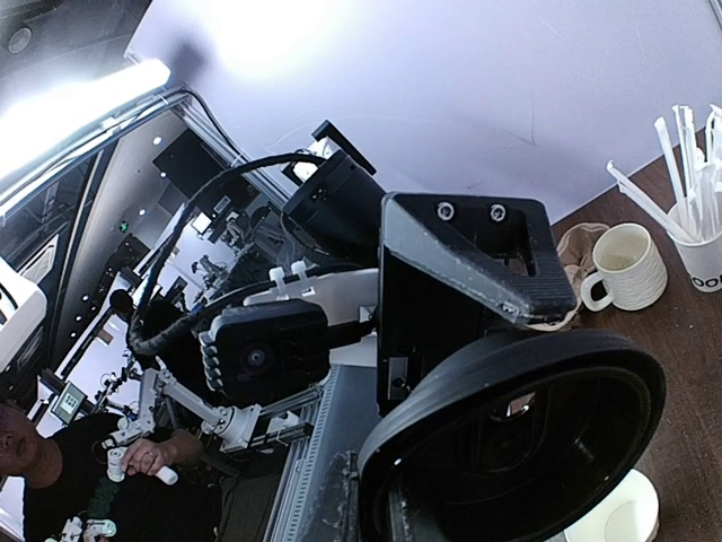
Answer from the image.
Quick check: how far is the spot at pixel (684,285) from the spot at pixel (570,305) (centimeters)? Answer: About 50.7 cm apart.
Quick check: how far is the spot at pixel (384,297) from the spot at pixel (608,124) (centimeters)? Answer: About 72.9 cm apart.
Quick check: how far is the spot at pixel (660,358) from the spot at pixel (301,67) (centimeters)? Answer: About 76.9 cm apart.
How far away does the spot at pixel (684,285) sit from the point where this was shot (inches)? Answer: 16.0 in from the camera.
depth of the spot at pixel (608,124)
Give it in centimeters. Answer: Roughly 62.2 cm from the viewpoint.
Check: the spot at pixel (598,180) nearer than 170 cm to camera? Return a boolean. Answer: true
